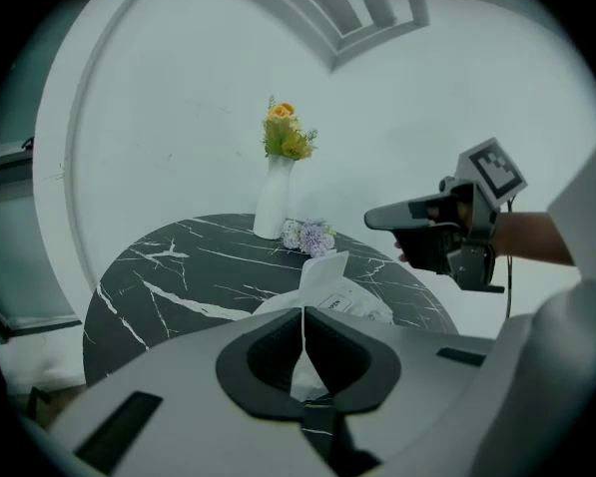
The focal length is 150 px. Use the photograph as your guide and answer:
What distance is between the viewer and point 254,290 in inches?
9.53

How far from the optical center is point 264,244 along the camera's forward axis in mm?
407

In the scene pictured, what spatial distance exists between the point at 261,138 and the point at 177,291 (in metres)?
0.607

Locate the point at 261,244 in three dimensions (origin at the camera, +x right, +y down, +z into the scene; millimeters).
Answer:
(-100, 18, 403)

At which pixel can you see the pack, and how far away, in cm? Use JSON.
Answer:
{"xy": [355, 306], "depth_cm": 17.1}

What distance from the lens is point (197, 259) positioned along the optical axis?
27.1 centimetres

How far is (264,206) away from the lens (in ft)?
1.377

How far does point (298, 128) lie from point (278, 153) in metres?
0.082

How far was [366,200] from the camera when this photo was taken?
0.619 m

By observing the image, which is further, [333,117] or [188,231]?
[333,117]

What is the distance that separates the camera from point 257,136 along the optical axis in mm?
529

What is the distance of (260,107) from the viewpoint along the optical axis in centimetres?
47.2

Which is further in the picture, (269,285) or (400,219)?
(269,285)

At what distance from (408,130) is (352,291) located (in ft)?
2.253

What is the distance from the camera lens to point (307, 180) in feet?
2.645

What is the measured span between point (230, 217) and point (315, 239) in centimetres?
35.7

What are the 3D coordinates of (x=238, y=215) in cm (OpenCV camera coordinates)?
(-24.8, -9.7, 59.7)
